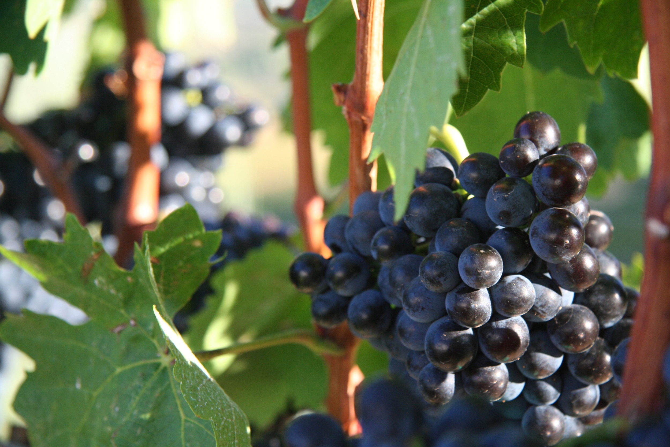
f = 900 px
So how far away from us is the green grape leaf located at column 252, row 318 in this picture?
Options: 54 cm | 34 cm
34 cm
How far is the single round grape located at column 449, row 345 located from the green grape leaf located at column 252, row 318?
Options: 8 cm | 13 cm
13 cm
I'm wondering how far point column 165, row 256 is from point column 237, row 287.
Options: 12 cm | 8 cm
8 cm
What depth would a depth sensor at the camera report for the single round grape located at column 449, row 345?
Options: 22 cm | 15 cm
22 cm
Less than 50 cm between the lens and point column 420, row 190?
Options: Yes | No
Yes
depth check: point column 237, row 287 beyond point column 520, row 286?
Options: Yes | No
Yes
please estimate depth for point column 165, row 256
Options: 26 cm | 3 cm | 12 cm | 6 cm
26 cm
